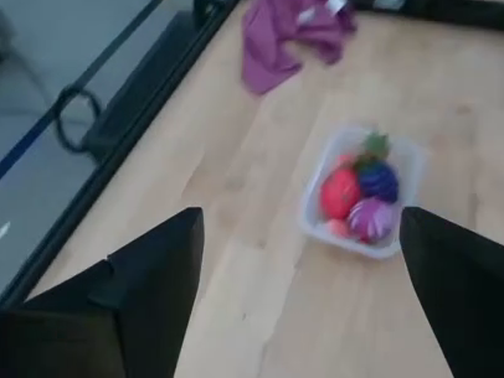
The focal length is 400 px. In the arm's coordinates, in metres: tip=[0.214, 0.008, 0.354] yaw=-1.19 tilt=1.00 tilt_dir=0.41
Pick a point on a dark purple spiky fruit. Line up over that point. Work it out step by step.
Dark purple spiky fruit: pixel (378, 179)
Where the gripper would land: below the image
Error right in the image ~ 0.108 m
Error up in the image ~ 0.226 m
Image right, in the arm's axes = (cos(yaw), sin(yaw)) = (cos(-1.19), sin(-1.19)) = (0.372, -0.928)
Image up, in the arm's axes = (-sin(yaw), cos(yaw)) = (0.928, 0.372)
Move = error right * image right + error up * image up = 0.108 * (0.372, -0.928) + 0.226 * (0.928, 0.372) = (0.250, -0.016) m
New position = tip + move = (0.214, 0.008) + (0.250, -0.016) = (0.464, -0.008) m
Distance to move = sqrt(0.250**2 + (-0.016)**2) = 0.251 m
Lined up already (within 0.02 m)? 0.251 >= 0.02, so no
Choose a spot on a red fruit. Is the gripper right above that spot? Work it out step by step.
Red fruit: pixel (342, 193)
Where the gripper would land: below the image
Error right in the image ~ 0.063 m
Error up in the image ~ 0.212 m
Image right, in the arm's axes = (cos(yaw), sin(yaw)) = (cos(-1.19), sin(-1.19)) = (0.372, -0.928)
Image up, in the arm's axes = (-sin(yaw), cos(yaw)) = (0.928, 0.372)
Move = error right * image right + error up * image up = 0.063 * (0.372, -0.928) + 0.212 * (0.928, 0.372) = (0.220, 0.020) m
New position = tip + move = (0.214, 0.008) + (0.220, 0.020) = (0.434, 0.028) m
Distance to move = sqrt(0.220**2 + 0.020**2) = 0.221 m
Lined up (within 0.02 m)? 0.221 >= 0.02, so no
